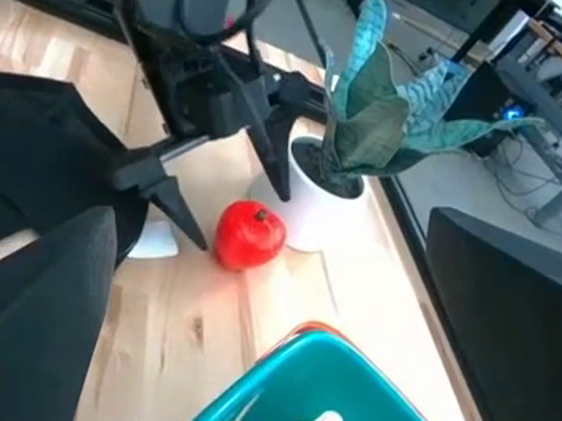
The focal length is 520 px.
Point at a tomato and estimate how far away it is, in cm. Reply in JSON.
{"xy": [252, 229], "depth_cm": 41.9}
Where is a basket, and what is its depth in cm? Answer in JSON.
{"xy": [313, 376], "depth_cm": 31.8}
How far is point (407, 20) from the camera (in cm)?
487.6
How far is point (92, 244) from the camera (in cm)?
8.7
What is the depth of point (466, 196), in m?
2.858
